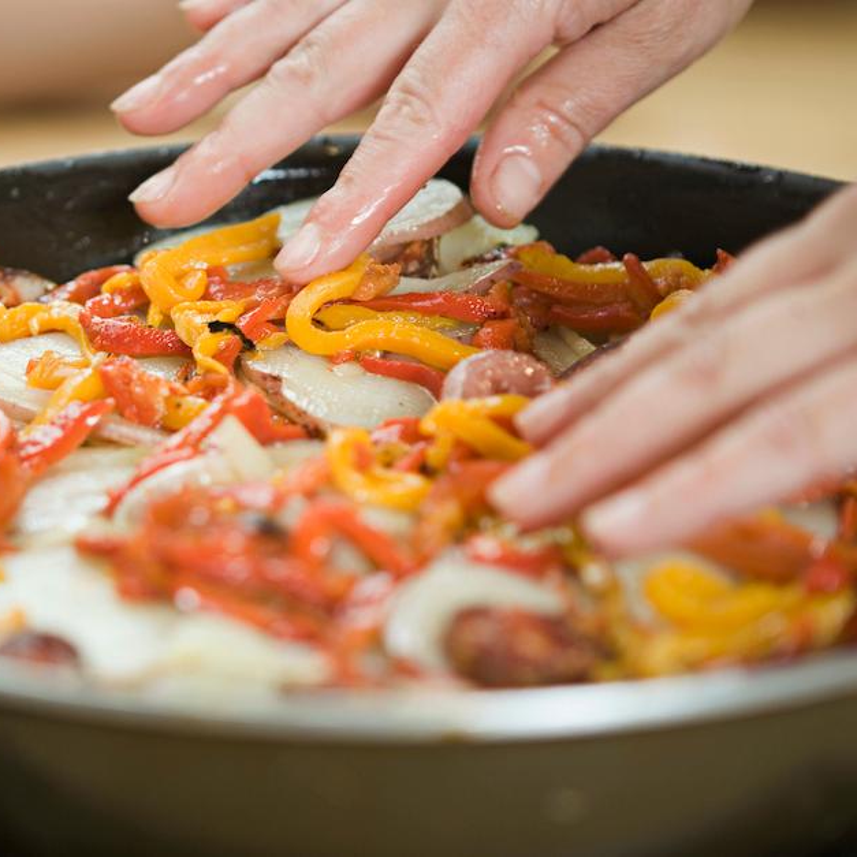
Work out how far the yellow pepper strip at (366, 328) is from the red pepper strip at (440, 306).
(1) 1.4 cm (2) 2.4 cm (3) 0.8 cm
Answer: 2
